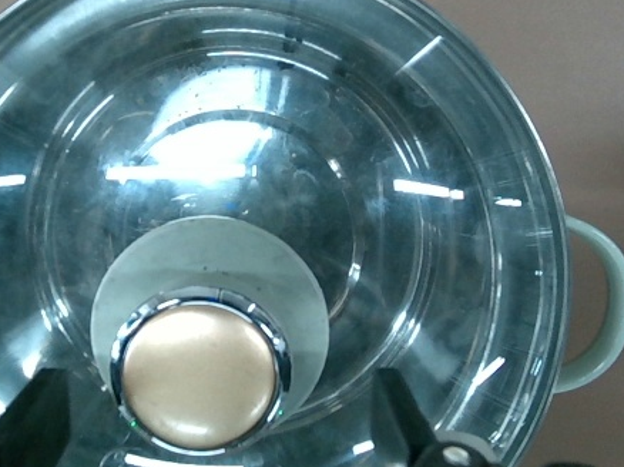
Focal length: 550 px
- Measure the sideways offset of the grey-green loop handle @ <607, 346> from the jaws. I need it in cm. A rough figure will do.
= right: 15
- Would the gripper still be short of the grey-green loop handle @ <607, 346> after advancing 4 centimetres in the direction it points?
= Yes
